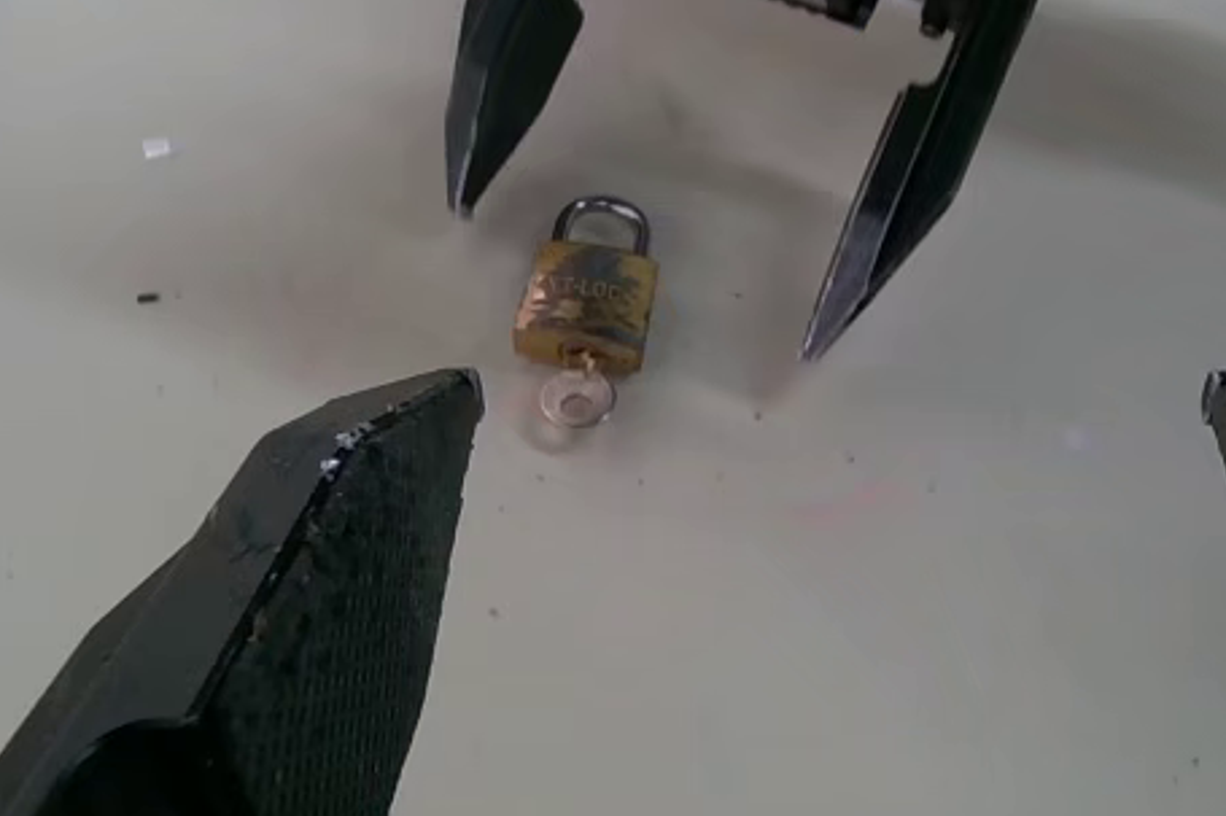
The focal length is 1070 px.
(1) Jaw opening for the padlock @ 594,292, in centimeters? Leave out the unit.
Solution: 2
